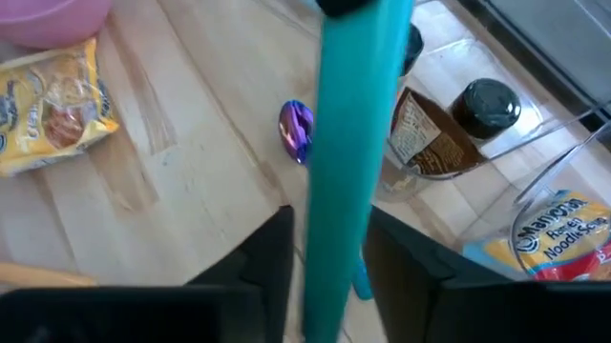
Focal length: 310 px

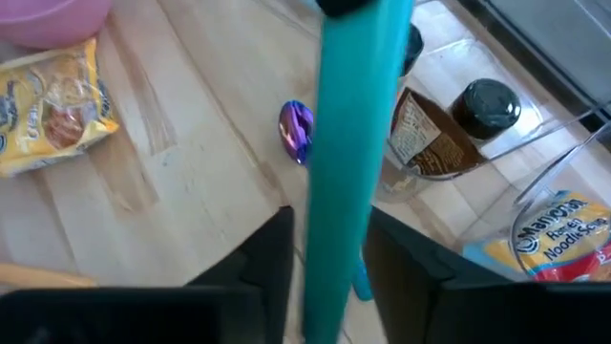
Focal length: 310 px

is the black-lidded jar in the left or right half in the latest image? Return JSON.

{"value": "right"}

